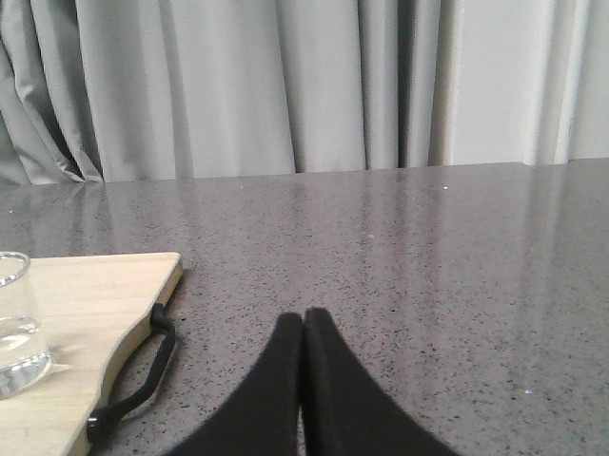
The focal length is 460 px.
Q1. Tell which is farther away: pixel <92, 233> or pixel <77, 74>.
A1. Pixel <77, 74>

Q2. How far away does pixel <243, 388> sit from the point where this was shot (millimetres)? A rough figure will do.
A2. 79 millimetres

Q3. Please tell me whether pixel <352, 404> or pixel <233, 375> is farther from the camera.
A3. Pixel <233, 375>

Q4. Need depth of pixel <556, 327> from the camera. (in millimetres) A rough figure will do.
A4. 307 millimetres

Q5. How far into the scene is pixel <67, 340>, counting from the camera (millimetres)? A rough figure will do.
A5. 281 millimetres

